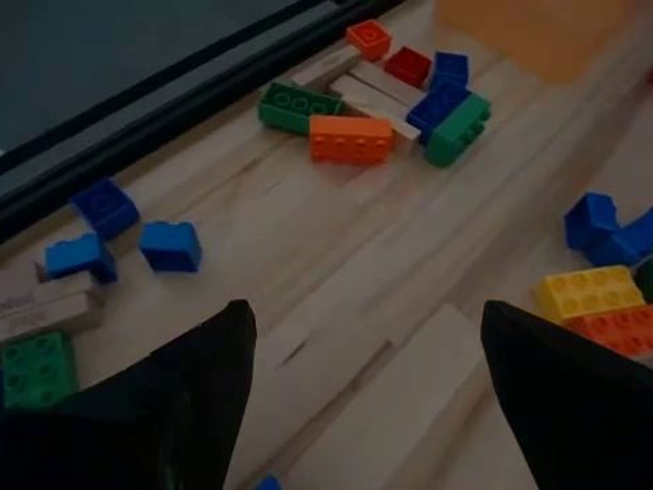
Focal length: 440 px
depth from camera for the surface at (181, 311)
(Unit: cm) 29.6
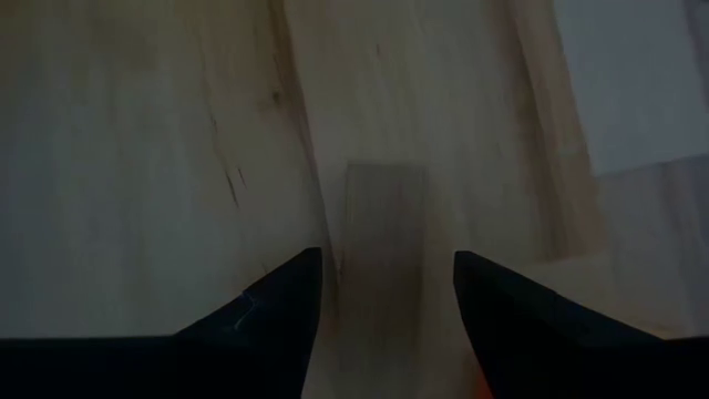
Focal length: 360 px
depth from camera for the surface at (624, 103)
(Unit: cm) 12.2
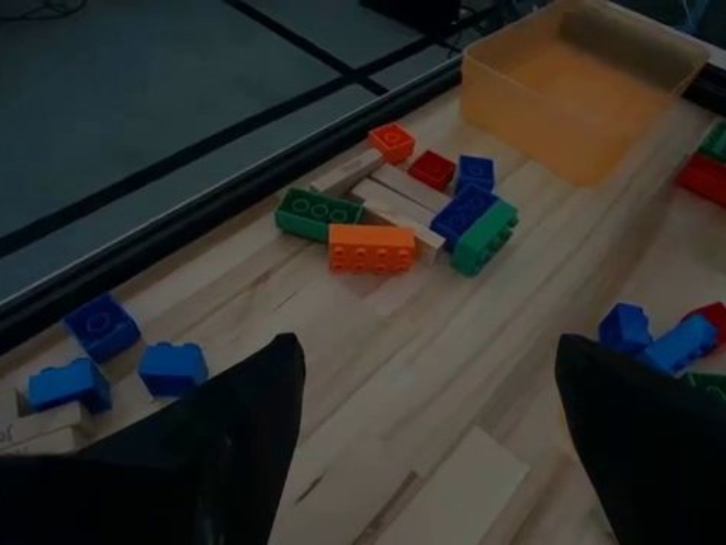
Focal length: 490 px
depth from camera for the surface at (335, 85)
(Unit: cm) 206.2
